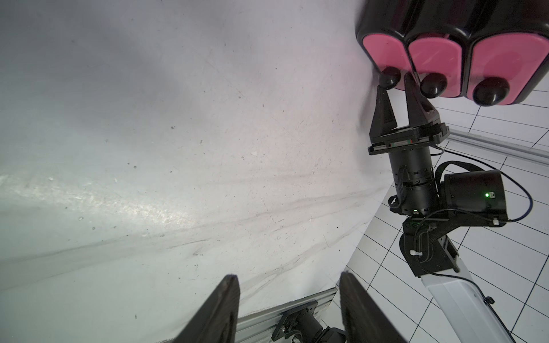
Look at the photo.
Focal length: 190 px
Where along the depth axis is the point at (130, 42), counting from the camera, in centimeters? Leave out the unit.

11.3

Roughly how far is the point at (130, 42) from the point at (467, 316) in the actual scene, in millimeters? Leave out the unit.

473

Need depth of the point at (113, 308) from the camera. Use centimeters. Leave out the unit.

16.9

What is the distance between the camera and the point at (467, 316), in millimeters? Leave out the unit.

276

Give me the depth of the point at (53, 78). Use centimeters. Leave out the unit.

9.9

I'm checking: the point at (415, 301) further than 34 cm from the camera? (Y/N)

Y

